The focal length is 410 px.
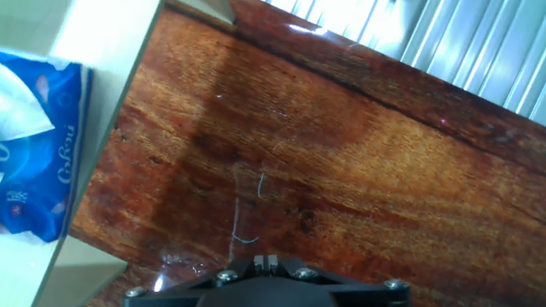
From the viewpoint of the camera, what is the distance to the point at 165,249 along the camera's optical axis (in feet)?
1.99

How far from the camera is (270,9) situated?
580 millimetres

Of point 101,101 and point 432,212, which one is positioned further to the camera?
point 432,212

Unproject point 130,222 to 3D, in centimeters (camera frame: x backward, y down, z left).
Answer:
(-60.4, 10.2, 21.0)

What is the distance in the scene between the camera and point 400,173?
58.9cm

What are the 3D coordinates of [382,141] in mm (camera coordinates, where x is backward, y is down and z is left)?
(-587, -17, -159)

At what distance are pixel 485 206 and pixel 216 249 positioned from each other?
396 mm

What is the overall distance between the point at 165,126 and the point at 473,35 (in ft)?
1.51

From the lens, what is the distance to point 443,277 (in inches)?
23.58

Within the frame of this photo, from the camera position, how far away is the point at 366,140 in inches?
23.14

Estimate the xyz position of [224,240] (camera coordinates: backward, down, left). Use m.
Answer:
(-0.603, 0.129, 0.072)

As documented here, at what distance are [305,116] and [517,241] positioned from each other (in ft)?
1.17

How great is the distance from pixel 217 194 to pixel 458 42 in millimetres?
409

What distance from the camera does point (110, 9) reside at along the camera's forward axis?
0.32 metres

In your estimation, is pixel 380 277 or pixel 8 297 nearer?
pixel 8 297

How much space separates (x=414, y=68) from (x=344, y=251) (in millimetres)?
282

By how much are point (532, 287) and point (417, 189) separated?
223 millimetres

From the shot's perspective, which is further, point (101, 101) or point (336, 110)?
point (336, 110)

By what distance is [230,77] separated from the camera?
0.59 metres

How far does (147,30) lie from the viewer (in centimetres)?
32.2

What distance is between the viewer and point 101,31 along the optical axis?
0.32 metres
